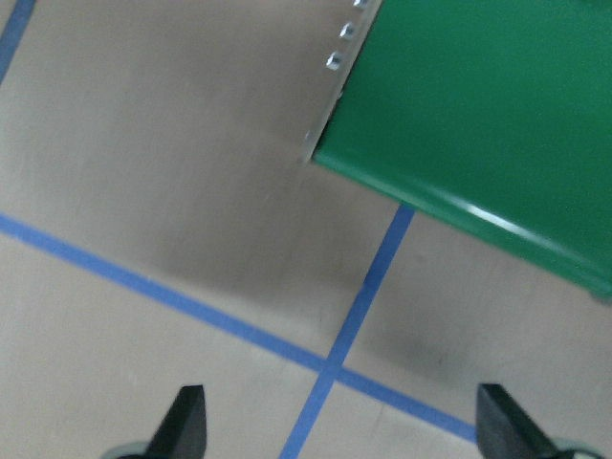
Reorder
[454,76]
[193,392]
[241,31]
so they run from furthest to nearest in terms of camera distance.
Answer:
[241,31]
[454,76]
[193,392]

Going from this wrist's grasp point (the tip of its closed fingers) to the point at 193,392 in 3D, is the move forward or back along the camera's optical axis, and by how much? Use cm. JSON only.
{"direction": "back", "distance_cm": 2.4}

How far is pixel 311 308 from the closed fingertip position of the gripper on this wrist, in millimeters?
99

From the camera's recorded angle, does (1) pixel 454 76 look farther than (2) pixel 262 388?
No

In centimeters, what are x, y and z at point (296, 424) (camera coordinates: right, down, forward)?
(-0.8, 11.5, 26.1)

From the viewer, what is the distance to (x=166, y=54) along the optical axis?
24.6 cm

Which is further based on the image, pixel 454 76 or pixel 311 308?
pixel 311 308

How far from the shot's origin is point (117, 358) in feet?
0.832

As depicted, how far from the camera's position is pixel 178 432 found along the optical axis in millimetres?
114

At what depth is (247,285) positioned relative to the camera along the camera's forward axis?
255mm

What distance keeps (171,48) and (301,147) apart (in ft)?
0.298

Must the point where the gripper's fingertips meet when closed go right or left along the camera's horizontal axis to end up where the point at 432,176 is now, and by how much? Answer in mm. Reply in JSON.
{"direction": "right", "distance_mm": 39}

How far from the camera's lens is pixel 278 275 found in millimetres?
256

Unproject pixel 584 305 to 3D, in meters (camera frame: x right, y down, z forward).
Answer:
(0.165, 0.046, 0.266)

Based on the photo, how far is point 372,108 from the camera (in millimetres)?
181

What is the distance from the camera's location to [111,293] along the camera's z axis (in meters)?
0.251

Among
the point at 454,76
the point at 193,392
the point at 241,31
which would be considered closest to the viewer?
the point at 193,392

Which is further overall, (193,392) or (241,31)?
(241,31)

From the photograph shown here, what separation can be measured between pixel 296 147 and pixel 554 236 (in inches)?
5.42

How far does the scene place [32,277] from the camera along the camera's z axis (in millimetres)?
249

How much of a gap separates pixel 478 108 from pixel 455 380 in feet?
0.535

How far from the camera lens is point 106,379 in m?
0.254

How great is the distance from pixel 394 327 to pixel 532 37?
16.3 centimetres

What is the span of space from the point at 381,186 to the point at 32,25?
21.2 centimetres

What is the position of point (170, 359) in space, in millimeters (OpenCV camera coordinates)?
(-80, 75, 255)

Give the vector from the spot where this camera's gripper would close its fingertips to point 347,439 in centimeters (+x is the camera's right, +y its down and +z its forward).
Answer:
(1.0, 6.7, 10.3)

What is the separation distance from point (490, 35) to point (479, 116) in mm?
33
